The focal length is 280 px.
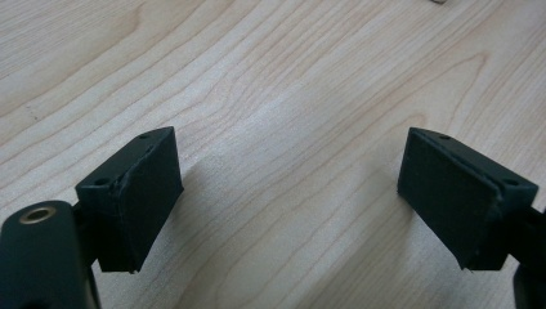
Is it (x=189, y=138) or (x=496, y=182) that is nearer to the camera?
(x=496, y=182)

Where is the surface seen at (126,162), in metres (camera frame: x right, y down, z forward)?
(-0.035, 0.002, 0.067)

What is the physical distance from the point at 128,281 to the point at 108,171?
1.91 inches

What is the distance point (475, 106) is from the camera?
0.390 ft

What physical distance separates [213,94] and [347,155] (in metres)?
0.061

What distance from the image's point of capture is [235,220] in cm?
10.0

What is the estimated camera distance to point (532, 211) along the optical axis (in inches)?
2.39

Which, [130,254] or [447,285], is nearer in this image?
[130,254]

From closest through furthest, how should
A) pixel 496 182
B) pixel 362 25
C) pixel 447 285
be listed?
1. pixel 496 182
2. pixel 447 285
3. pixel 362 25

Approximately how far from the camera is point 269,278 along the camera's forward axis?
3.65 inches

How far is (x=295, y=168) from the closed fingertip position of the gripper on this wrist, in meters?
0.010

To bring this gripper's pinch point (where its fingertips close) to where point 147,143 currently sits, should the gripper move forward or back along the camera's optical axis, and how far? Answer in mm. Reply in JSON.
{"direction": "back", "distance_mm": 30}

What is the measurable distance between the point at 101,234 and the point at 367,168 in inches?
3.48

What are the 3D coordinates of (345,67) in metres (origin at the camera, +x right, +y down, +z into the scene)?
(0.033, -0.039, 0.125)

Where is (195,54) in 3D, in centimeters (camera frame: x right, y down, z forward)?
(-3.6, -4.6, 12.7)

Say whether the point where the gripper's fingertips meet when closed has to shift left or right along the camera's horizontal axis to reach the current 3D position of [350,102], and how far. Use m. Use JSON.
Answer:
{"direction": "right", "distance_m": 0.028}

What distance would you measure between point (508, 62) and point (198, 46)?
14.3 centimetres

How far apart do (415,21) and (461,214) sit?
107 millimetres

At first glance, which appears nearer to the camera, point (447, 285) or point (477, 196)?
point (477, 196)

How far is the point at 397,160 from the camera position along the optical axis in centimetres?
10.9

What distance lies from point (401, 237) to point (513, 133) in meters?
0.068

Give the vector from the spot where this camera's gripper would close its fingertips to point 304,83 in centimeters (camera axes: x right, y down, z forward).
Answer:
(0.9, -2.7, 1.4)

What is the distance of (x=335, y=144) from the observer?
0.364 ft

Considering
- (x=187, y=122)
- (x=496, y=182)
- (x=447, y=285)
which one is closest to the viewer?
(x=496, y=182)

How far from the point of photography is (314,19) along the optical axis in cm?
13.6

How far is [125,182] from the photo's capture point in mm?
62

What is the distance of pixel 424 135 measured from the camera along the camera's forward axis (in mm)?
83
